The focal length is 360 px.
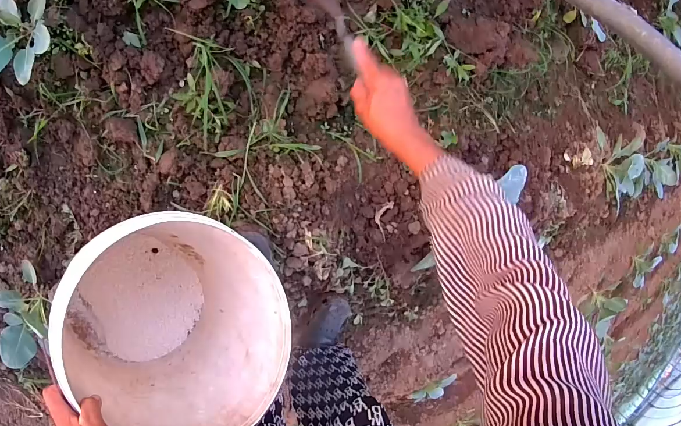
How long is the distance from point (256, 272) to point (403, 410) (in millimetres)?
1160

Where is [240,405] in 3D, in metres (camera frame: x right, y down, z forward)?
(-0.132, 0.271, 0.434)

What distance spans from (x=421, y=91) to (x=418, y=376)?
869 mm

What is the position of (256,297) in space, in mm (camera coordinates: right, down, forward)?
(-119, 123, 494)

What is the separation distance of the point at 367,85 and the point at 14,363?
85.3cm

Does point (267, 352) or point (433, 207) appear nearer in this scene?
point (433, 207)

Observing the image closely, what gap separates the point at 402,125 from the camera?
424mm

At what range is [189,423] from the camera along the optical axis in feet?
1.326

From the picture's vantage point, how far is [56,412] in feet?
0.793

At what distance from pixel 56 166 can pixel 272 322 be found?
1.737 ft

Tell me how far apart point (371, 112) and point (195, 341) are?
49.9 cm

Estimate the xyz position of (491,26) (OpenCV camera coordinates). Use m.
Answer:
(0.348, -0.405, 0.661)

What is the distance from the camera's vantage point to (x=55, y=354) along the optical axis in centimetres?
25.1

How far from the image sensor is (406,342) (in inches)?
40.54

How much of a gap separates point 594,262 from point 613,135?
0.535 metres

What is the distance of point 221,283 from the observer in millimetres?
553

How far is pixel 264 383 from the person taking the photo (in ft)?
1.475

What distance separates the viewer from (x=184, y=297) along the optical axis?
0.605m

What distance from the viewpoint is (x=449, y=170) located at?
38.6cm
